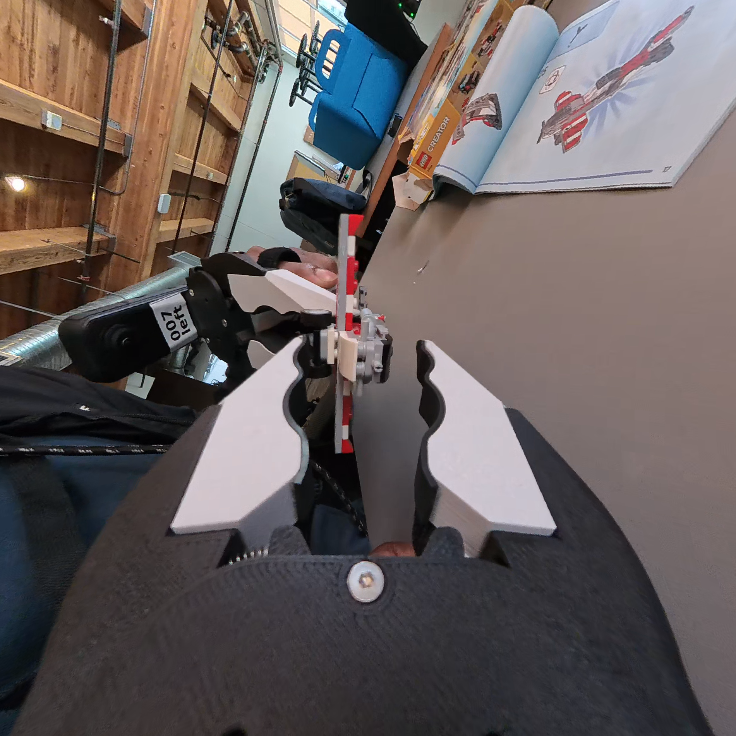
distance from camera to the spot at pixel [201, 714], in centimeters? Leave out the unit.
3.8

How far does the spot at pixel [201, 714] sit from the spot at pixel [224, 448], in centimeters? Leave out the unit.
4.8

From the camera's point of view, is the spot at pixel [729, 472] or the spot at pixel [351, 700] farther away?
spot at pixel [729, 472]

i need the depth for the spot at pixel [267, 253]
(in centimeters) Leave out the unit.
21.6

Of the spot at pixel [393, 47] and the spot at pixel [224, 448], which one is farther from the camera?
spot at pixel [393, 47]

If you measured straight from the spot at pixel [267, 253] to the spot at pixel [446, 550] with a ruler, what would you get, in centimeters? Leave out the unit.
21.2

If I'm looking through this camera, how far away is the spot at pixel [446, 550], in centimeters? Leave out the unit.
5.8

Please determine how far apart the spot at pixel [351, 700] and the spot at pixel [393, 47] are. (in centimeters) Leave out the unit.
163.9

